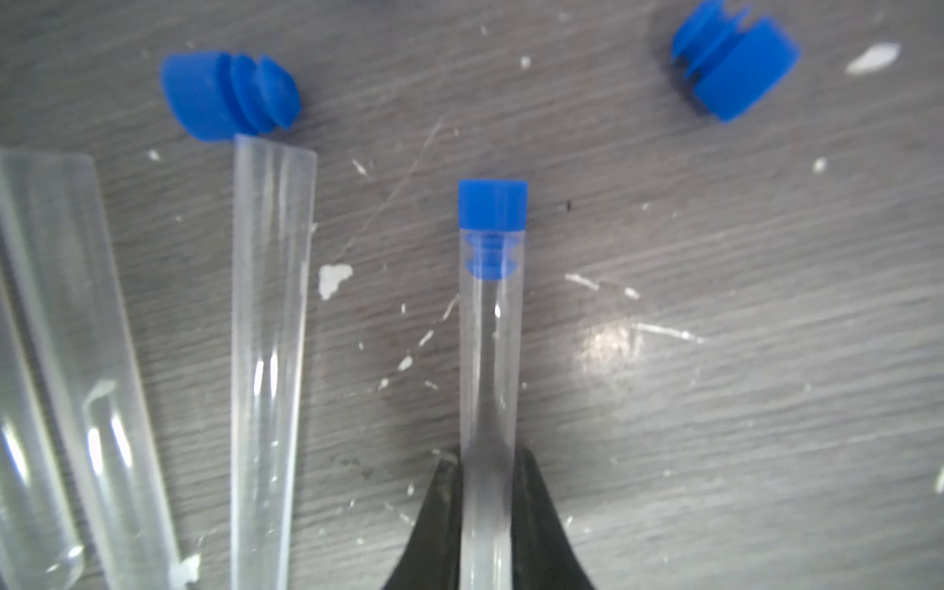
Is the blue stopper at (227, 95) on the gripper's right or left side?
Left, as far as I can tell.
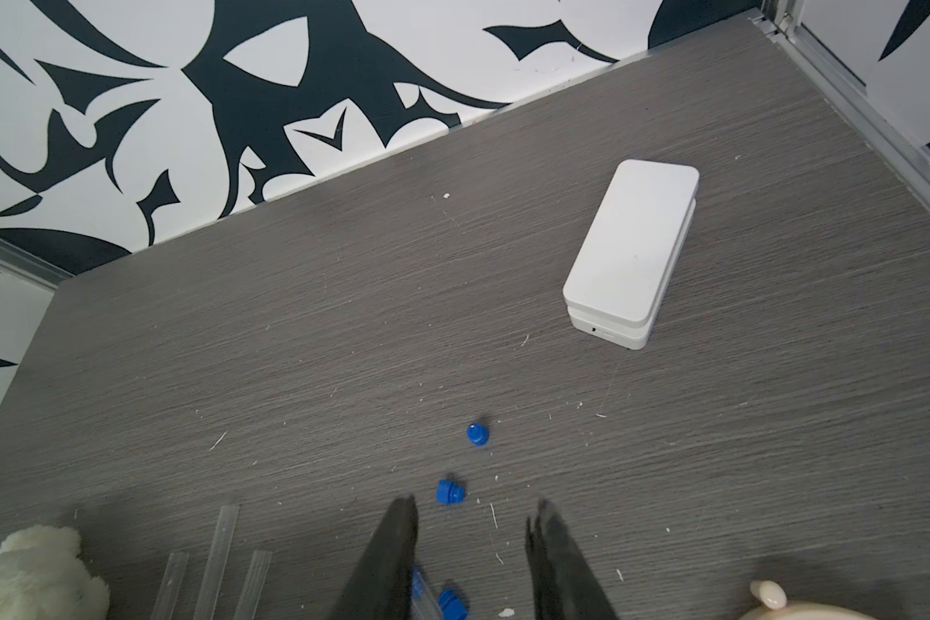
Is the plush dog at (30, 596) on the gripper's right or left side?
Left, as far as I can tell.
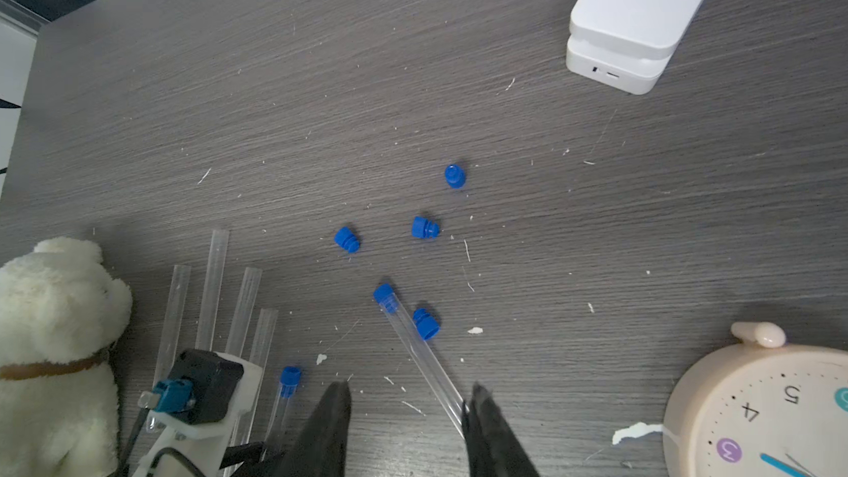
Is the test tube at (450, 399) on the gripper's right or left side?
Right, as far as I can tell.
